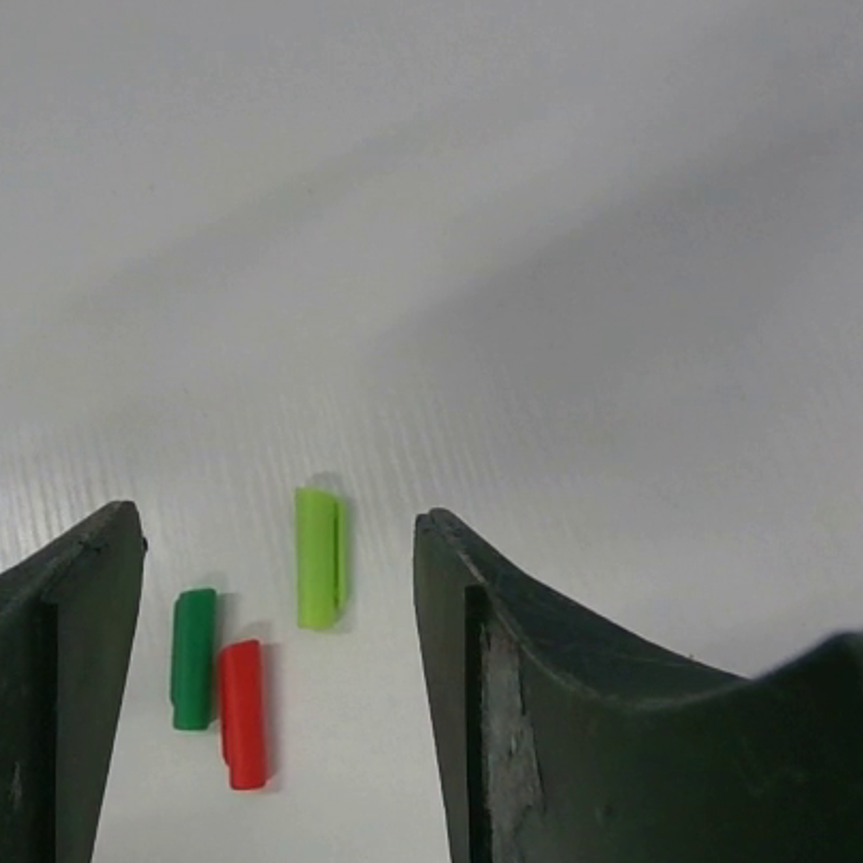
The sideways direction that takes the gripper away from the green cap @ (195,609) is right.
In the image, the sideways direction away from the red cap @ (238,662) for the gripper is right.
